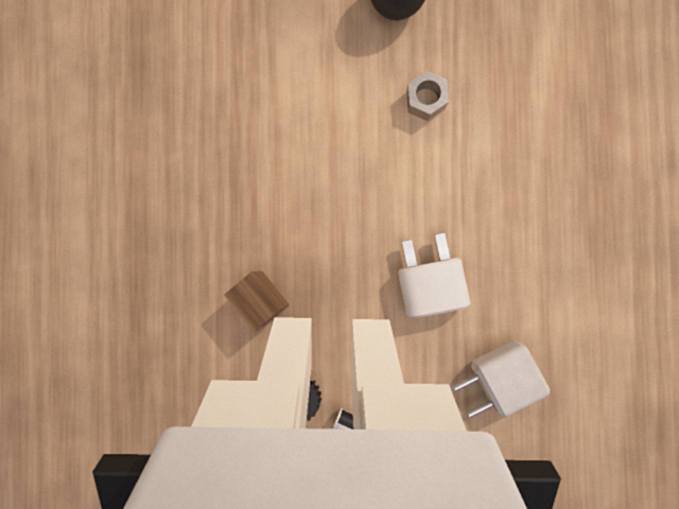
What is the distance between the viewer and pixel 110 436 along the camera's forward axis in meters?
0.300

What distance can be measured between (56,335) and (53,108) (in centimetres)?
16.8

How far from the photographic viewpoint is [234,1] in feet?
0.998

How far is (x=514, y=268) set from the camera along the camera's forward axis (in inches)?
11.18

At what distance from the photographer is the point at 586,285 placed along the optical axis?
28.0 cm

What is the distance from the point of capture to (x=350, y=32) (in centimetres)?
29.7

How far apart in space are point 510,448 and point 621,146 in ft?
0.707

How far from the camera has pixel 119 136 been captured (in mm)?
307

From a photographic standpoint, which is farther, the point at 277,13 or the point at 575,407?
the point at 277,13

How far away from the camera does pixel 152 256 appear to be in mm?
302

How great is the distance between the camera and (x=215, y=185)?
301 millimetres

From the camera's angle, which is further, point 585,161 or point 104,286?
point 104,286

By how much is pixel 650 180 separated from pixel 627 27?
10.6 cm

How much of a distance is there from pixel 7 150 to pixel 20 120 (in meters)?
0.024

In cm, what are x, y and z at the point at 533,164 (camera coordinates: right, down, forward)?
(13.2, -6.1, 28.5)

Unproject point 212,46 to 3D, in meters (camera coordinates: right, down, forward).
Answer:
(-0.092, -0.152, 0.304)
